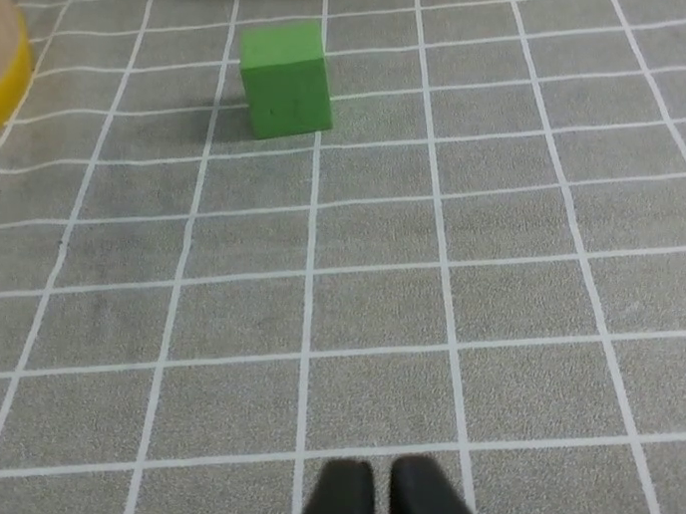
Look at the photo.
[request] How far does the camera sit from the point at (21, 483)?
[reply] 27.7 cm
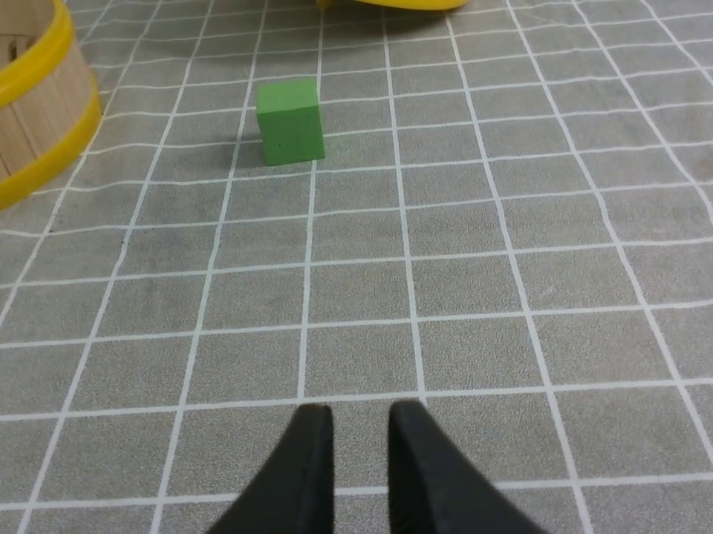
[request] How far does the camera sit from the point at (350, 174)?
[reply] 39.5 cm
